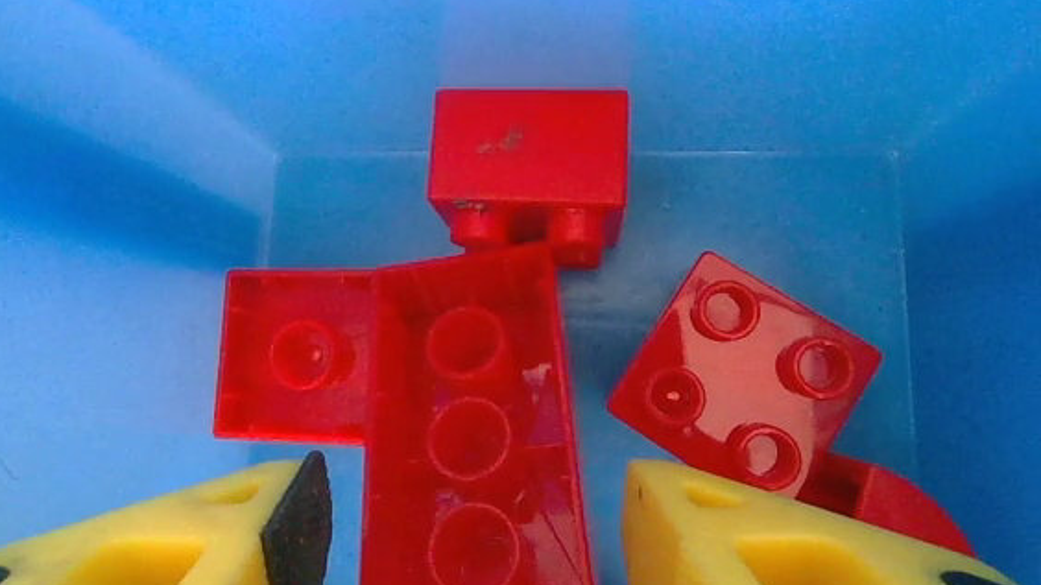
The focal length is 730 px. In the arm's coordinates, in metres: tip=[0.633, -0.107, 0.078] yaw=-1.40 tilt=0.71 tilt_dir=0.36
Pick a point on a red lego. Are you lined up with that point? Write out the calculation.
Red lego: at (526, 163)
Where the gripper would land if it went straight down: (488, 486)
Gap right in the picture ≈ 0.008 m
Gap up in the picture ≈ 0.049 m
Picture right, in the arm's axes = (cos(yaw), sin(yaw)) = (cos(-1.40), sin(-1.40)) = (0.170, -0.985)
Picture up, in the arm's axes = (-sin(yaw), cos(yaw)) = (0.985, 0.170)
Move = gap right × picture right + gap up × picture up = 0.008 × (0.170, -0.985) + 0.049 × (0.985, 0.170) = (0.050, 0.000) m
Target = tip + move = (0.633, -0.107) + (0.050, 0.000) = (0.683, -0.107) m
Length of the move = √(0.050² + 0.000²) = 0.050 m
Lined up (within 0.02 m)? 0.050 ≥ 0.02, so no
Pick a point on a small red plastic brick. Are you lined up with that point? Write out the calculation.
Small red plastic brick: at (742, 382)
Where the gripper would land if it went straight down: (488, 486)
Gap right in the picture ≈ 0.040 m
Gap up in the picture ≈ 0.015 m
Picture right, in the arm's axes = (cos(yaw), sin(yaw)) = (cos(-1.40), sin(-1.40)) = (0.170, -0.985)
Picture up, in the arm's axes = (-sin(yaw), cos(yaw)) = (0.985, 0.170)
Move = gap right × picture right + gap up × picture up = 0.040 × (0.170, -0.985) + 0.015 × (0.985, 0.170) = (0.022, -0.037) m
Target = tip + move = (0.633, -0.107) + (0.022, -0.037) = (0.655, -0.144) m
Length of the move = √(0.022² + (-0.037)²) = 0.043 m
Lined up (within 0.02 m)? 0.043 ≥ 0.02, so no
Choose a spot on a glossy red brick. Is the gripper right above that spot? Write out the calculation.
Glossy red brick: at (849, 486)
Where the gripper would land if it went straight down: (488, 486)
Gap right in the picture ≈ 0.052 m
Gap up in the picture ≈ 0.000 m
Picture right, in the arm's axes = (cos(yaw), sin(yaw)) = (cos(-1.40), sin(-1.40)) = (0.170, -0.985)
Picture up, in the arm's axes = (-sin(yaw), cos(yaw)) = (0.985, 0.170)
Move = gap right × picture right + gap up × picture up = 0.052 × (0.170, -0.985) + 0.000 × (0.985, 0.170) = (0.009, -0.051) m
Target = tip + move = (0.633, -0.107) + (0.009, -0.051) = (0.642, -0.158) m
Length of the move = √(0.009² + (-0.051)²) = 0.052 m
Lined up (within 0.02 m)? 0.052 ≥ 0.02, so no
